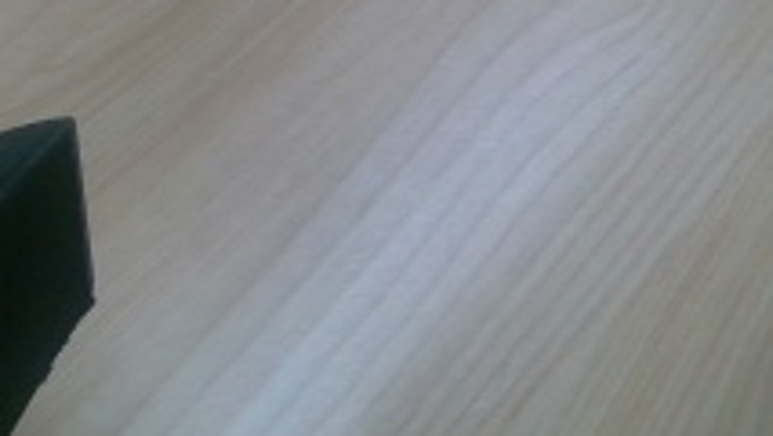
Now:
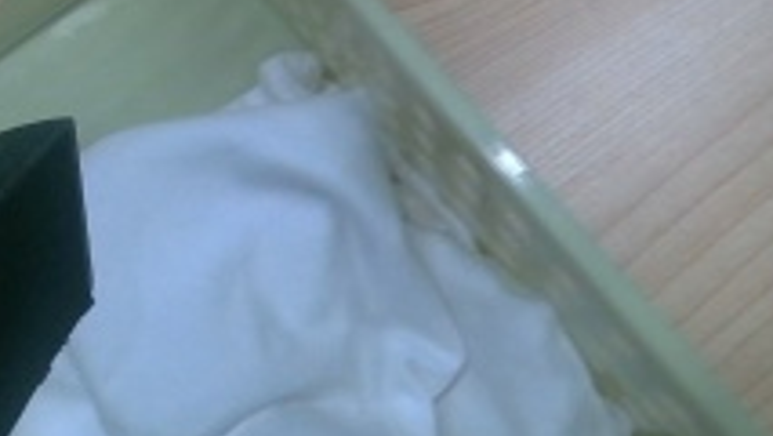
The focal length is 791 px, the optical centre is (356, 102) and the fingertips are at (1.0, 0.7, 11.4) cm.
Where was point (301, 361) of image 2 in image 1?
out of view
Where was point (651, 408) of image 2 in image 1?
out of view
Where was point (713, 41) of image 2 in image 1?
[200, 229]
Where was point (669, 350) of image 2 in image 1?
out of view
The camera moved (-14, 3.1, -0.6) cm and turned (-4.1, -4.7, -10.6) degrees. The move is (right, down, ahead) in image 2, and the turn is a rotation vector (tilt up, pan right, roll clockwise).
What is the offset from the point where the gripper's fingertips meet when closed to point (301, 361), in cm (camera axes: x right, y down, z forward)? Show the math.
In image 1: out of view, so can't triangulate
Depth ≈ 19.1 cm
Right of the camera = (x - centre x) * depth / focal length = (301 - 356) * 19.1 / 791 = -1.3 cm
Down from the camera = (y - centre y) * depth / focal length = (361 - 102) * 19.1 / 791 = 6.3 cm
Offset = (right, down, depth) - fingertips = (-1.3, 6.3, 19.1) - (1.0, 0.7, 11.4) = (-2.3, 5.6, 7.7) cm
If I closed now, would that point be between the fingertips? no
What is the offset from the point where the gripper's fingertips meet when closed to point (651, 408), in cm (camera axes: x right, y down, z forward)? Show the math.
In image 1: out of view, so can't triangulate
Depth ≈ 15.9 cm
Right of the camera = (x - centre x) * depth / focal length = (651 - 356) * 15.9 / 791 = 5.9 cm
Down from the camera = (y - centre y) * depth / focal length = (408 - 102) * 15.9 / 791 = 6.2 cm
Offset = (right, down, depth) - fingertips = (5.9, 6.2, 15.9) - (1.0, 0.7, 11.4) = (4.9, 5.5, 4.5) cm
If I closed now, would that point be between the fingertips? no
